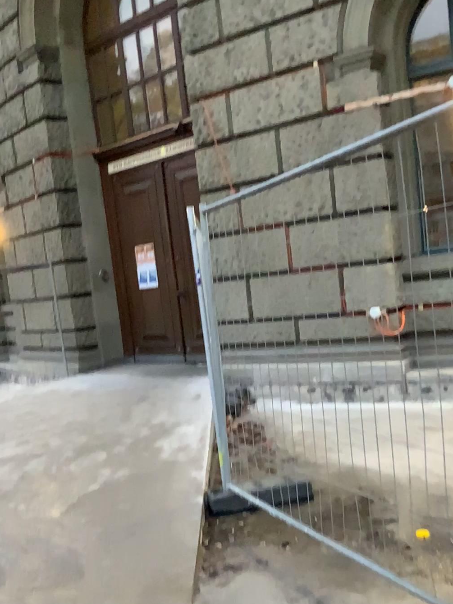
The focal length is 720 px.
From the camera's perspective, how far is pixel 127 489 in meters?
4.87

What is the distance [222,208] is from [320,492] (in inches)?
66.7

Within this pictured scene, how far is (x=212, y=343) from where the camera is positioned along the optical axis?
179 inches

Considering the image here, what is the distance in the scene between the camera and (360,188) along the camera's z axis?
296 centimetres

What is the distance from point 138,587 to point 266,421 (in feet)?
3.65

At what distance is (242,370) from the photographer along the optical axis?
422 cm

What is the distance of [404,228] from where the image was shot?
2688 mm

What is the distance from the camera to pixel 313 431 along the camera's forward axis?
11.6 ft

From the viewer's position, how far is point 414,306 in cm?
266

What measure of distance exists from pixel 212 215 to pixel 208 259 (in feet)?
0.93

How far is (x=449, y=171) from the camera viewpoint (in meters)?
2.44

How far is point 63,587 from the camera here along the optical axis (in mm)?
3525

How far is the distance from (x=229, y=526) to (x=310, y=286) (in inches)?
68.4

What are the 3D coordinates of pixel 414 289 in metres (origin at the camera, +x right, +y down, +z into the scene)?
(0.70, -0.04, 2.67)

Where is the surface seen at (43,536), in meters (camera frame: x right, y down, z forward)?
(-1.10, 1.41, 4.24)

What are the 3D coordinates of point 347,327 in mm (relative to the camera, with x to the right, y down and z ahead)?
(529, 109, 3143)
